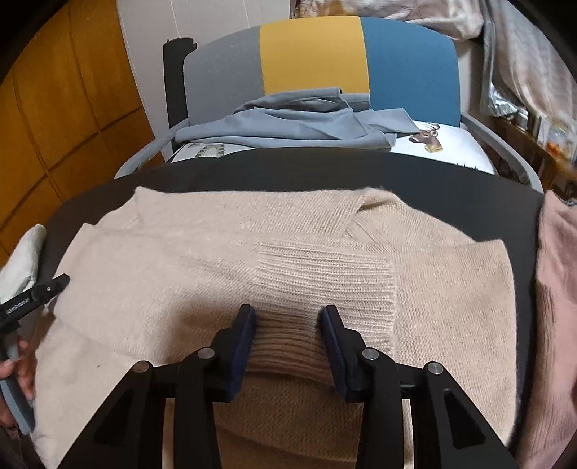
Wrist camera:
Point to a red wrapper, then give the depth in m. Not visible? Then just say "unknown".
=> unknown
Where in the image do you see the beige sweater, and how far from the camera (in m)? Not visible? Then just say "unknown".
=> 216,253, 0.145m
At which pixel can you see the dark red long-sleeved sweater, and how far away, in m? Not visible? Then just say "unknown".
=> unknown
